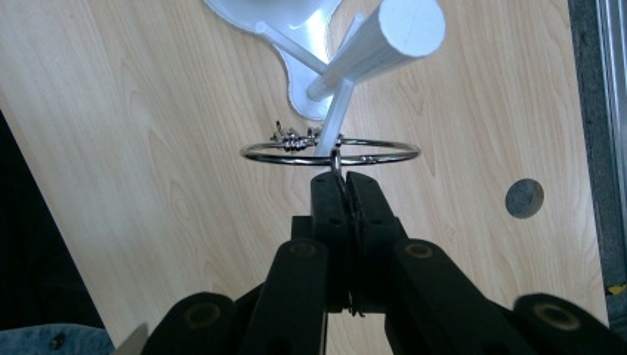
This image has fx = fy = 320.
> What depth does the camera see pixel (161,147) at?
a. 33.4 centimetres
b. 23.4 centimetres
a
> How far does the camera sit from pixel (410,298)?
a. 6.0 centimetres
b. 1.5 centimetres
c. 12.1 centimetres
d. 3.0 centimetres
a
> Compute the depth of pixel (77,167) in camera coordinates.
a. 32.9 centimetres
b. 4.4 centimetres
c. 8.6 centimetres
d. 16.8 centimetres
a
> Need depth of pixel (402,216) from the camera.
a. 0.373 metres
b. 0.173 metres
a
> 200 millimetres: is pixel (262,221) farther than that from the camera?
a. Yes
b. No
a
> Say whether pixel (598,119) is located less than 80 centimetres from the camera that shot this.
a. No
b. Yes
a
